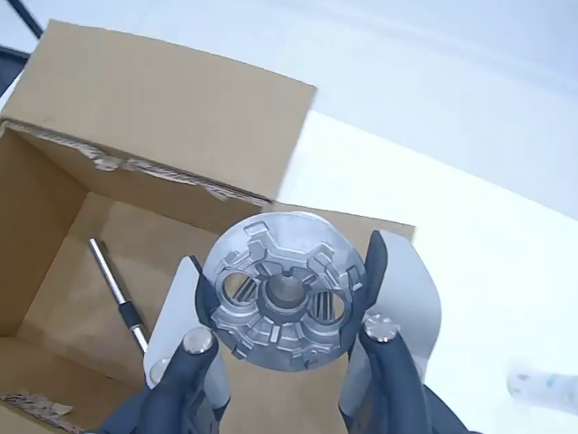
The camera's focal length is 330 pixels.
need width of the round metal gear-like disc
Report lengths in millimeters. Answer in JSON.
Answer: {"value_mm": 49}
